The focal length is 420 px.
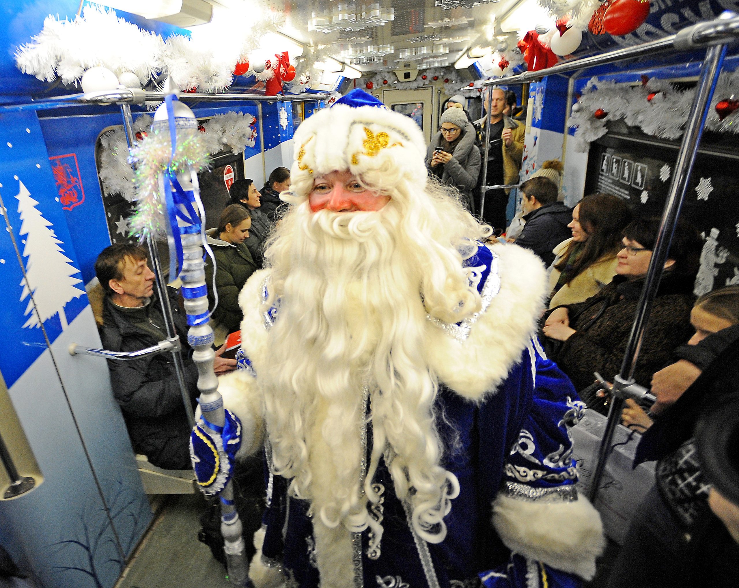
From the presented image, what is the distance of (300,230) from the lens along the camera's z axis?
1101 millimetres

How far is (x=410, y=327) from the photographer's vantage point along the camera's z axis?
3.30 feet

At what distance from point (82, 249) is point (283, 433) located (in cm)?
185

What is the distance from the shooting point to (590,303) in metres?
2.32

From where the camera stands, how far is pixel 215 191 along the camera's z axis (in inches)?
172

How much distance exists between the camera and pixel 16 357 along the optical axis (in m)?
1.59

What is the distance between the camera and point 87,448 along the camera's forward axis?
196cm

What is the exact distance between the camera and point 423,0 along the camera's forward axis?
298 centimetres

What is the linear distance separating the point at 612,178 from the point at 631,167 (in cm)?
34

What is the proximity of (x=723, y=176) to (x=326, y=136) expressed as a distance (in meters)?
2.12

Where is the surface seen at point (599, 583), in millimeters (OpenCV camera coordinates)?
(1020, 1283, 1880)

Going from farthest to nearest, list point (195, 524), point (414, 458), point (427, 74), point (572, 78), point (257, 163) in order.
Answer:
point (427, 74), point (257, 163), point (572, 78), point (195, 524), point (414, 458)

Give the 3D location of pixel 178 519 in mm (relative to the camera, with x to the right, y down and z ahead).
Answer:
(-1122, 1323, 2490)

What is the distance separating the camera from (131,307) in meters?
2.23

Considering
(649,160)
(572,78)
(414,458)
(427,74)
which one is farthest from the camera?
(427,74)

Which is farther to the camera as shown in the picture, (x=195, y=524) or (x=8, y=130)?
(x=195, y=524)

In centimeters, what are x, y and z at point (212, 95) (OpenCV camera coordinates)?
(-106, -134, 286)

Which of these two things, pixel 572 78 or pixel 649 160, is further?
pixel 572 78

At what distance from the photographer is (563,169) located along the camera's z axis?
448 centimetres

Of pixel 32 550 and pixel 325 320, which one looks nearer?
pixel 325 320

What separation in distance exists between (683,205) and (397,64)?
831cm

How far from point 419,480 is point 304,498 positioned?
0.34 m

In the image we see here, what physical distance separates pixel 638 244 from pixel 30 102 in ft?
9.23
